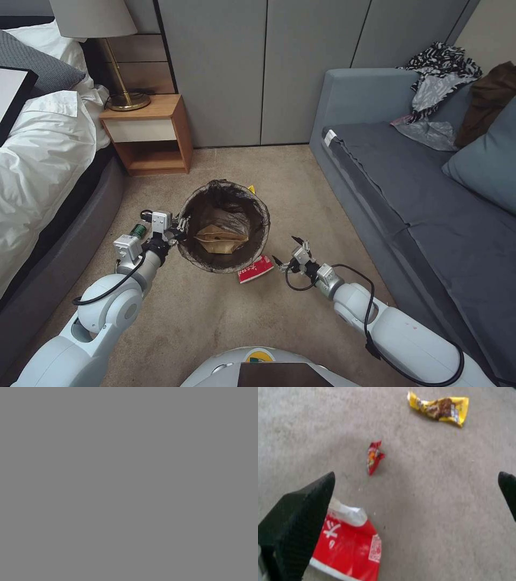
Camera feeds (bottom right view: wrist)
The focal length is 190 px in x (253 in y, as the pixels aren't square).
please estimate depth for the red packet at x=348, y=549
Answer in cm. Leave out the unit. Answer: 29.8
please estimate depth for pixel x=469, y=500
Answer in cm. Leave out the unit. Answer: 44.1
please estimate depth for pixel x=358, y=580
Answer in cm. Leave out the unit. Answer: 28.3
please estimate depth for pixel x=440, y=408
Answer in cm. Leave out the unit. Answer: 57.5
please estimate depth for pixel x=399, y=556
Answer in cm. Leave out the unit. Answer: 33.8
